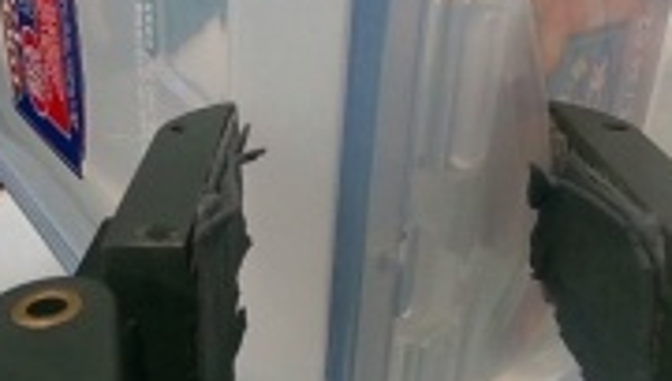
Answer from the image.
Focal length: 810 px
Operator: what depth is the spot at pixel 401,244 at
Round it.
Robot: Its depth is about 10 cm.
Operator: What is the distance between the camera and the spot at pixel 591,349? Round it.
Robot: About 9 cm from the camera.
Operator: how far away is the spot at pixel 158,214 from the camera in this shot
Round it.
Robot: Looks like 8 cm.
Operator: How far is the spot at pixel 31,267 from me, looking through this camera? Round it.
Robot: It's roughly 49 cm from the lens.
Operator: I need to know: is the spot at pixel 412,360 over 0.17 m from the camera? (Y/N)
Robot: N.
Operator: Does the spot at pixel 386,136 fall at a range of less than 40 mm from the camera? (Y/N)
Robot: N.
